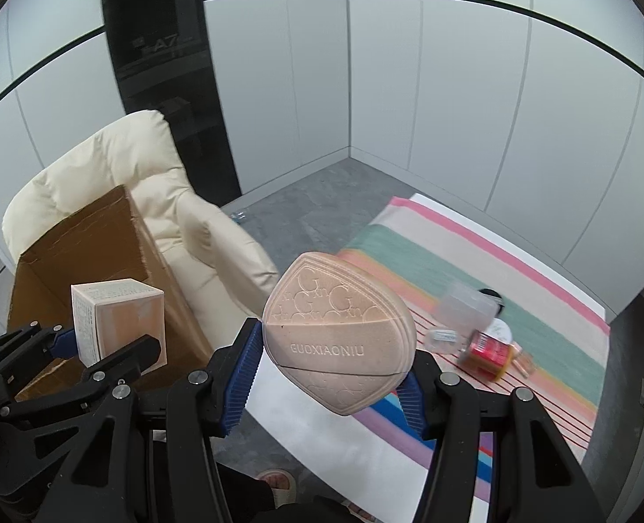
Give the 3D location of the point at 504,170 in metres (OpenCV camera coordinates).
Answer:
(0.775, -0.382, 0.908)

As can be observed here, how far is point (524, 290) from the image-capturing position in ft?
1.290

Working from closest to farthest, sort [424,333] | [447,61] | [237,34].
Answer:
[424,333], [237,34], [447,61]

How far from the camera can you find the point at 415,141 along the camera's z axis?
1.196 meters

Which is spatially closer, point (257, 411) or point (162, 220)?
point (257, 411)

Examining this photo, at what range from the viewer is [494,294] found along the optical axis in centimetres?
38.1

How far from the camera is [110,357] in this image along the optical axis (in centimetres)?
10.0

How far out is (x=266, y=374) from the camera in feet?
1.099

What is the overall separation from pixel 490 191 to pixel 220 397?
1.290m

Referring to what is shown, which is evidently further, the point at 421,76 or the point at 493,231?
the point at 493,231

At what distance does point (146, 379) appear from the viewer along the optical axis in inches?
9.81

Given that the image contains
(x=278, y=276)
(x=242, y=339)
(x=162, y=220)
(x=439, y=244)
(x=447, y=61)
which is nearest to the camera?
(x=242, y=339)

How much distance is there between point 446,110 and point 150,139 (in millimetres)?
1127

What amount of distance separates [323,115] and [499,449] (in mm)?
1501

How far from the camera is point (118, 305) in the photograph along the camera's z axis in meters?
0.109

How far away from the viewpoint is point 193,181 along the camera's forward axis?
1037mm

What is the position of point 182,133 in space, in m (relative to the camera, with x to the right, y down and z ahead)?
(-0.549, -0.500, 0.875)

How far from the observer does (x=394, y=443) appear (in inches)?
10.44

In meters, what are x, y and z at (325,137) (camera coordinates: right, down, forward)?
(0.019, -0.691, 1.403)

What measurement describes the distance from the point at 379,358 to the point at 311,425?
10.38 inches

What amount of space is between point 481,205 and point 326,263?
4.203ft

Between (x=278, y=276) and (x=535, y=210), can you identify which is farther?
(x=535, y=210)

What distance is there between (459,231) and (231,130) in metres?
0.984
